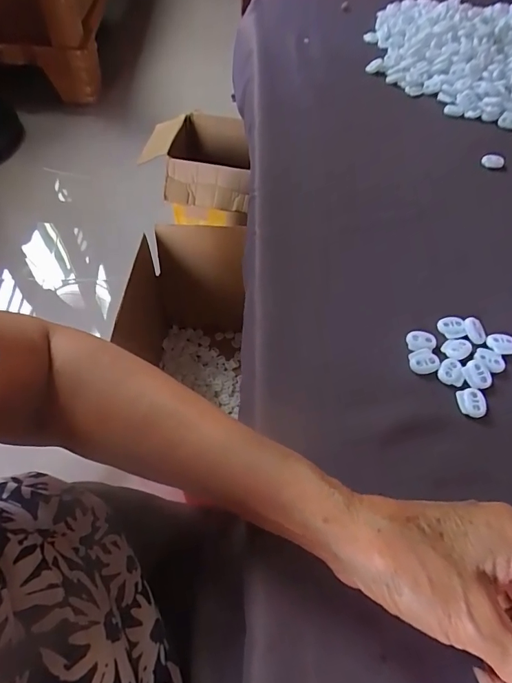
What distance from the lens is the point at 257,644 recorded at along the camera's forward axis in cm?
23.5

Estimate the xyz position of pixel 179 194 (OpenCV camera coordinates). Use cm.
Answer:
(-18.9, -35.4, 101.4)

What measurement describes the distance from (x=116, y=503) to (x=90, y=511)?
0.078 metres

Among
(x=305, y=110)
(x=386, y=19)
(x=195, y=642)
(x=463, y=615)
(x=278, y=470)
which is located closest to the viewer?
(x=463, y=615)

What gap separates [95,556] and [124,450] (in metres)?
0.097

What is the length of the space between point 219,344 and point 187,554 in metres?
0.617

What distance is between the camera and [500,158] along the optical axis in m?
0.488

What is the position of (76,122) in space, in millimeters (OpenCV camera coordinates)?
(-643, -779, 1472)

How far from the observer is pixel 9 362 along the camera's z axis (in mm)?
253

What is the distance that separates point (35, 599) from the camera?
0.766 feet

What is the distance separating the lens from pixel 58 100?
139.5 cm

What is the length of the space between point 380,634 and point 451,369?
189mm

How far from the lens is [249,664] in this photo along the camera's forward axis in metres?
0.231

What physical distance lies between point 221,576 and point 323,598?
0.470 feet

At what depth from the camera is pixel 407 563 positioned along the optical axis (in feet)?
0.628

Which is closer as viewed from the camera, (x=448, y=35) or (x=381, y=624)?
(x=381, y=624)

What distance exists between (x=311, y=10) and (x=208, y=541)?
2.714 ft

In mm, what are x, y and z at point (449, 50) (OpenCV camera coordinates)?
(256, -389, 584)

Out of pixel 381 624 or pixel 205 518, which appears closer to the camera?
pixel 381 624

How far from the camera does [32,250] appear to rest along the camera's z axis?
2.413 metres

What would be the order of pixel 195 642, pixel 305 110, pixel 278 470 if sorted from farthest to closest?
pixel 305 110 > pixel 195 642 > pixel 278 470

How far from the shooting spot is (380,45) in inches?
25.70
